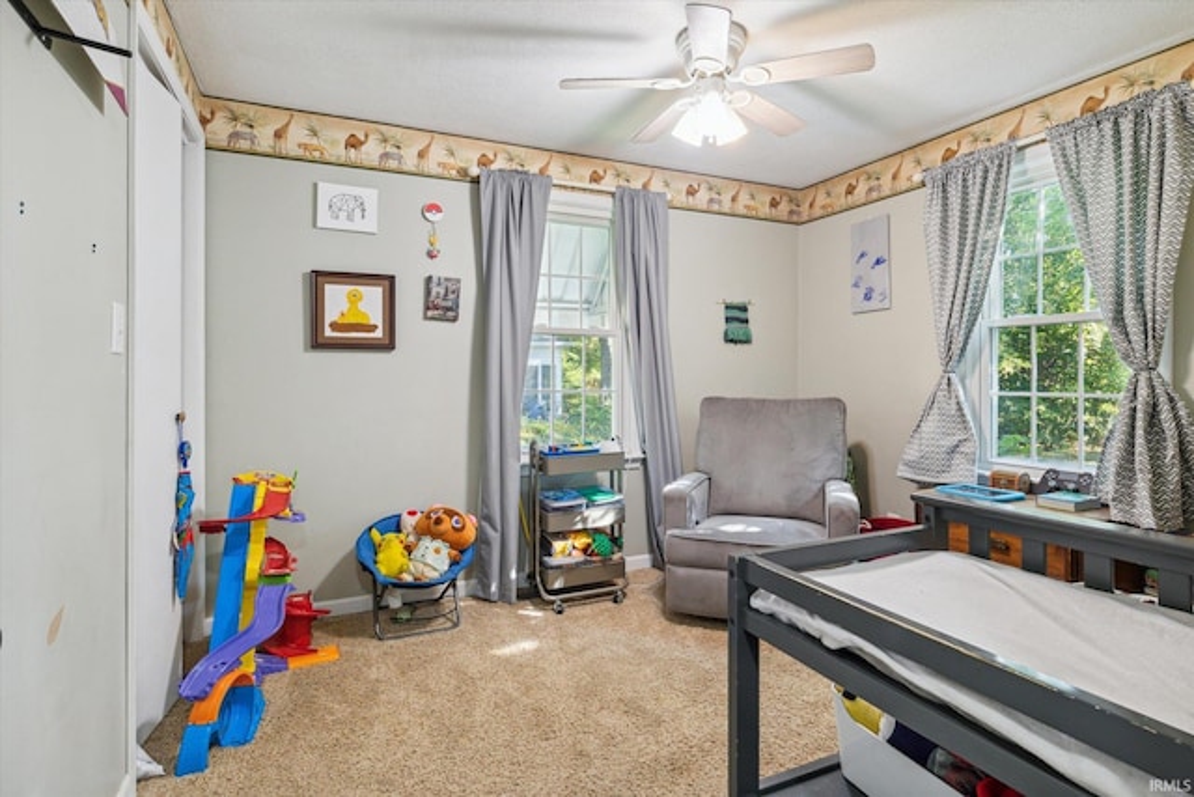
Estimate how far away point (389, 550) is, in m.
2.69
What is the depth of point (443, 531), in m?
2.84
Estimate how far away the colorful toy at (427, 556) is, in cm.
270.3
